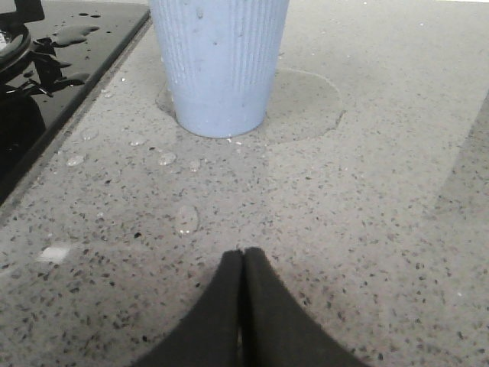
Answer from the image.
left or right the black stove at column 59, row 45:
left
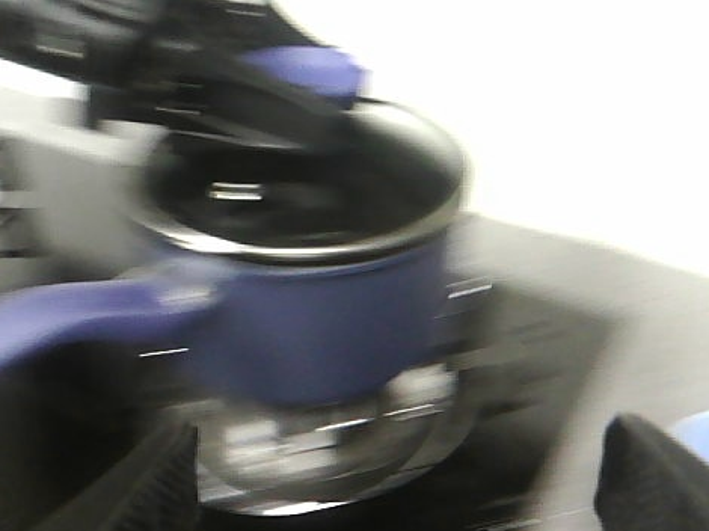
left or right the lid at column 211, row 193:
left
